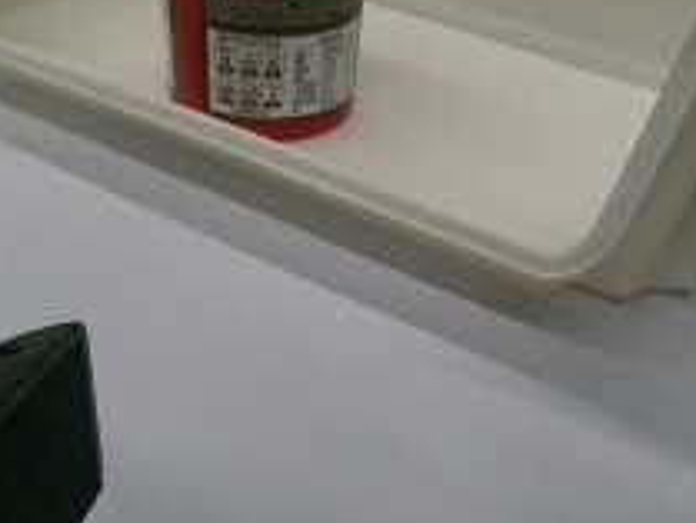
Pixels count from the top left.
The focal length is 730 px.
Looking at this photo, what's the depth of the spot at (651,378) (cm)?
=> 18.1 centimetres or so.
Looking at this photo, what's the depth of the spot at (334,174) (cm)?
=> 18.7 centimetres or so.
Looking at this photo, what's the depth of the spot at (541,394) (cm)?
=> 17.3 centimetres or so.
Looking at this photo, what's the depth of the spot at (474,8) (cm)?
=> 35.2 centimetres or so.
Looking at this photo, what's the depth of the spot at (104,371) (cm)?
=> 16.3 centimetres or so.
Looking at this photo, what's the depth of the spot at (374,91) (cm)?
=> 28.3 centimetres or so.
